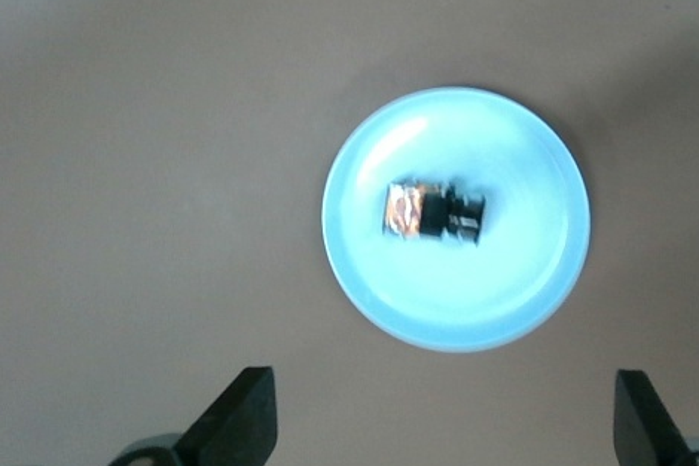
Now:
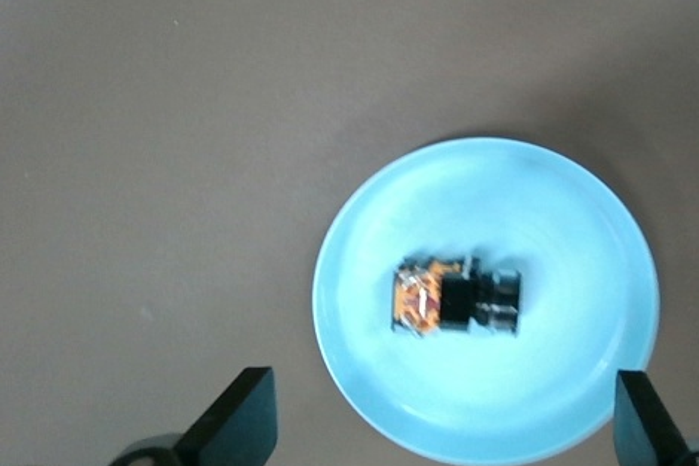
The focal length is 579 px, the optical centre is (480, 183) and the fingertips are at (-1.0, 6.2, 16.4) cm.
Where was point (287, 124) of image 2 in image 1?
[314, 66]
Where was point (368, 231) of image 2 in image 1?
[369, 155]
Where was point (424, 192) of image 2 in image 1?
[417, 128]
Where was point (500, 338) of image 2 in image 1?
[465, 247]
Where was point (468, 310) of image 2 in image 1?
[443, 221]
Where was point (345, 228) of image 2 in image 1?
[352, 152]
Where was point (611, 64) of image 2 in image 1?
[573, 45]
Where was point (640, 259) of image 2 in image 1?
[579, 200]
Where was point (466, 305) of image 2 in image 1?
[441, 218]
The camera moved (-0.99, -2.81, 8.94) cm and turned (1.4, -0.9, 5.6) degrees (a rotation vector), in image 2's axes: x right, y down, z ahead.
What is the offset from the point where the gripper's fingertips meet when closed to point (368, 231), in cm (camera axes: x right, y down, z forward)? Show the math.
Same point in image 1: (369, 155)
Lens distortion: small
Corrected for the turn = (369, 155) rotated by (-1.4, 0.9, -5.6) degrees = (377, 180)
Disparity in y = 180 - 231 = -51 px
Pixels from centre = 180 - 183 = -3 px
Depth = (focal length * move down - pixels from centre * move ahead) / disparity = (579 * (-2.81) - (-3) * 8.94) / (-51) = (-1626.99 - (-26.82)) / (-51) = -1600.17 / (-51) = 31.4 cm
Right of the camera = (x - centre x) * depth / focal length = (368 - 480) * 31.4 / 579 = -6.1 cm
Down from the camera = (y - centre y) * depth / focal length = (231 - 183) * 31.4 / 579 = 2.6 cm
Offset = (right, down, depth) - fingertips = (-6.1, 2.6, 31.4) - (-1.0, 6.2, 16.4) = (-5.1, -3.6, 15.0) cm
Would the fingertips close on that exact spot? no
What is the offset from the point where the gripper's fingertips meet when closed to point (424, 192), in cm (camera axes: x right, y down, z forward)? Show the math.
Same point in image 1: (417, 128)
Lens distortion: small
Corrected for the turn = (417, 128) rotated by (-1.4, 0.9, -5.6) degrees = (422, 148)
Disparity in y = 148 - 192 = -44 px
Pixels from centre = 148 - 183 = -35 px
Depth = (focal length * move down - pixels from centre * move ahead) / disparity = (579 * (-2.81) - (-35) * 8.94) / (-44) = (-1626.99 - (-312.9)) / (-44) = -1314.09 / (-44) = 29.9 cm
Right of the camera = (x - centre x) * depth / focal length = (424 - 480) * 29.9 / 579 = -2.9 cm
Down from the camera = (y - centre y) * depth / focal length = (192 - 183) * 29.9 / 579 = 0.5 cm
Offset = (right, down, depth) - fingertips = (-2.9, 0.5, 29.9) - (-1.0, 6.2, 16.4) = (-1.9, -5.7, 13.5) cm
Would the fingertips close on that exact spot? no
